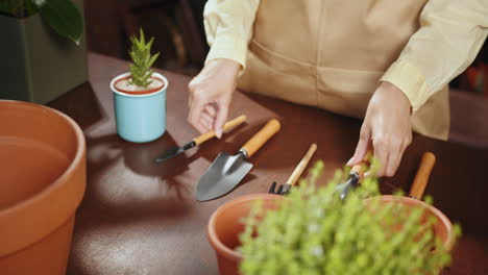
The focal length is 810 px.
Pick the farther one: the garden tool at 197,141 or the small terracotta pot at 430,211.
Probably the garden tool.
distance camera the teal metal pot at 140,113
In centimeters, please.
135.7 centimeters.
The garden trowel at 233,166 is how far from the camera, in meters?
Depth: 1.318 meters.
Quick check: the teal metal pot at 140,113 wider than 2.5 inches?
Yes.
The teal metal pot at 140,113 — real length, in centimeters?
That's around 11.9 centimeters.
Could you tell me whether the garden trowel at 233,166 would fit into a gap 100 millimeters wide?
Yes.
